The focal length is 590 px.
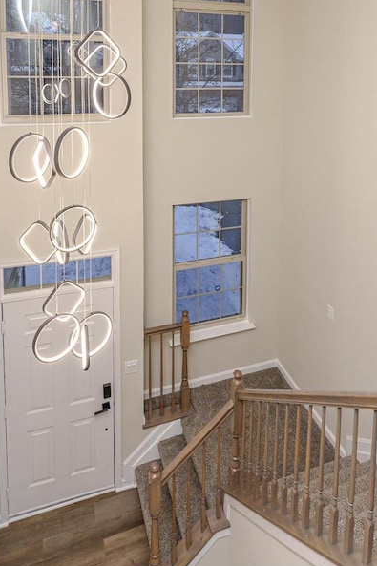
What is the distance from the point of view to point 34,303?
5.23 m

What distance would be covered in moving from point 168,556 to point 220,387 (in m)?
2.06

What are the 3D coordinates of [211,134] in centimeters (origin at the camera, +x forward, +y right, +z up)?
(604, 23, 153)

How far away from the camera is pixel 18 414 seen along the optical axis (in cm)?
533

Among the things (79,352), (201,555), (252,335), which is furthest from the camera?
(252,335)

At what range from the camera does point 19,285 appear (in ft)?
17.0

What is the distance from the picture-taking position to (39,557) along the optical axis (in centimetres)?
507

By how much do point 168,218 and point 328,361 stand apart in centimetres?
214

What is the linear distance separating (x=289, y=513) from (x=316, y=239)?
2.95m

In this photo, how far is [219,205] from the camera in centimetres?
644

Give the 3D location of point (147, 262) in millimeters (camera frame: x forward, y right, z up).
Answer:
(5989, -424, 216)

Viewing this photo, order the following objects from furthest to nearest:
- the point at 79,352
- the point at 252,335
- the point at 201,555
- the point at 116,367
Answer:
the point at 252,335, the point at 116,367, the point at 201,555, the point at 79,352

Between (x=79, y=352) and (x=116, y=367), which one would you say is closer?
(x=79, y=352)

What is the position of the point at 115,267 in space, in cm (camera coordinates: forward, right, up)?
(545, -68, 14)

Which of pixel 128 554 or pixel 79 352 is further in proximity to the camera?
pixel 128 554

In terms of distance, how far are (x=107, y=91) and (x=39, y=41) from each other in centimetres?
69

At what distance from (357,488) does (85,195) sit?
3227 millimetres

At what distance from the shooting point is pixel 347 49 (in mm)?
5189

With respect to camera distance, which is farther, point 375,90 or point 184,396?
point 184,396

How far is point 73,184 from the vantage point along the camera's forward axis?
5.11 meters

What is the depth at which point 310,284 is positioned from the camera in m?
6.10

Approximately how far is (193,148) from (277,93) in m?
1.15

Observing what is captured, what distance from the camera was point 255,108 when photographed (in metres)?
6.22
